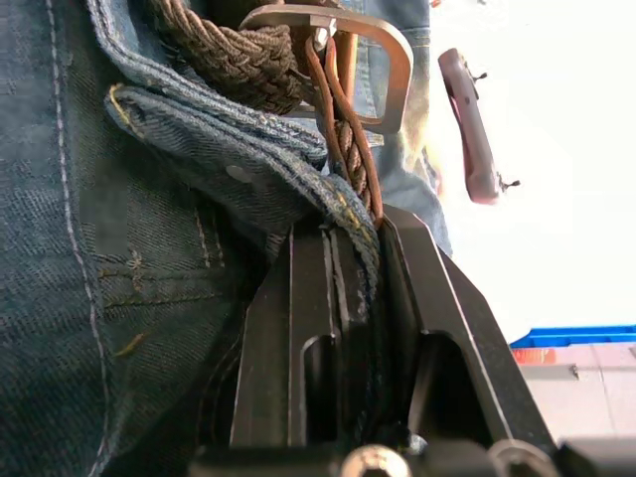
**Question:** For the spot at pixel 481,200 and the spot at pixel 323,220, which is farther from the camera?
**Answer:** The spot at pixel 481,200 is the more distant one.

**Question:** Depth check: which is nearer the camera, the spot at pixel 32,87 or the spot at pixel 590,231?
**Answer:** The spot at pixel 32,87 sits closer.

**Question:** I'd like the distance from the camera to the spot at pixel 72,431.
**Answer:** About 72 millimetres from the camera.

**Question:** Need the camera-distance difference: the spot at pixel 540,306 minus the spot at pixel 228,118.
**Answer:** The spot at pixel 540,306 is 471 millimetres farther back.

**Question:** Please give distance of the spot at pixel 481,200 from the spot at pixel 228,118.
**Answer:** Looks like 469 millimetres.

